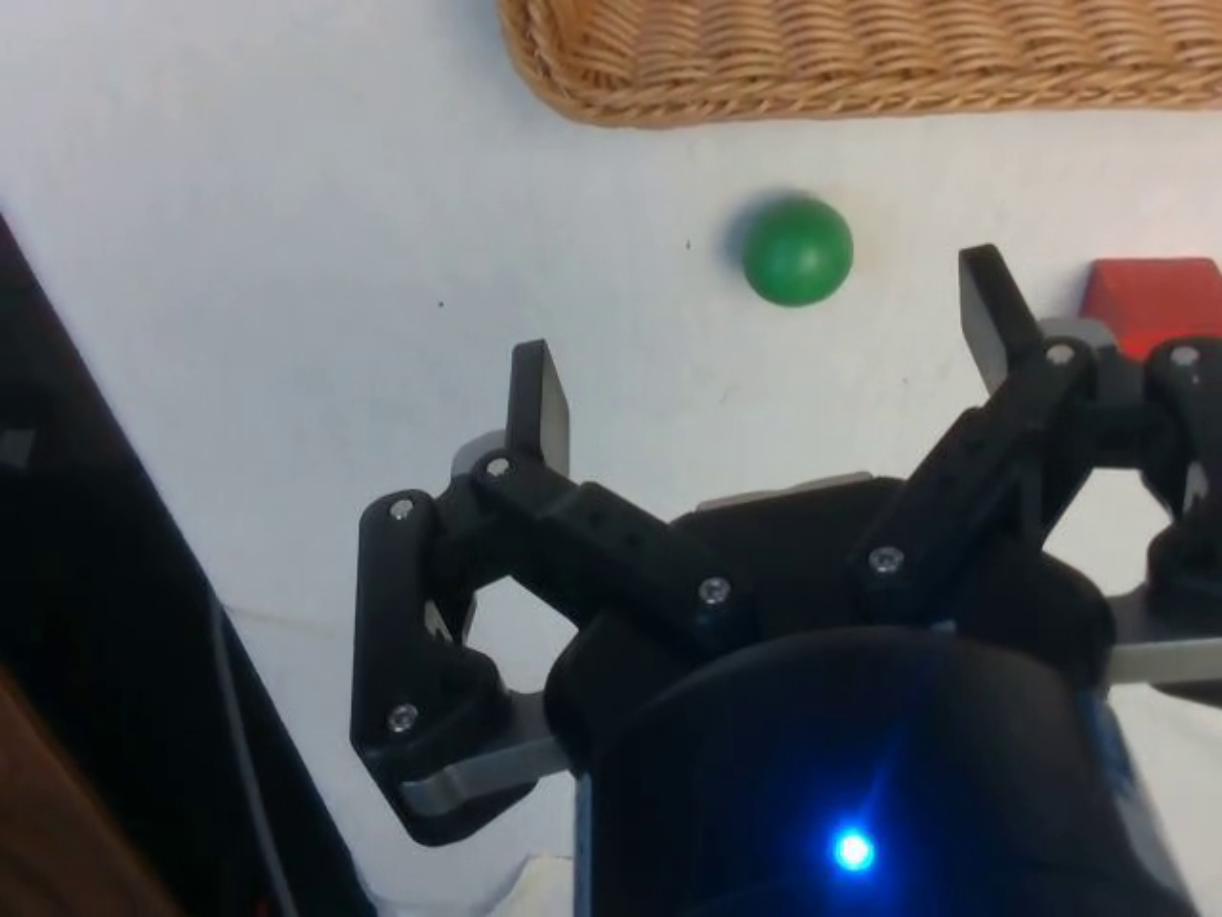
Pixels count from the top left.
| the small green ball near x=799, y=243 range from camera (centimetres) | 44.7 |
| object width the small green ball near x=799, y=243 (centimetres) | 4.2 |
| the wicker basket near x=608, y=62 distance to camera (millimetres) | 383 |
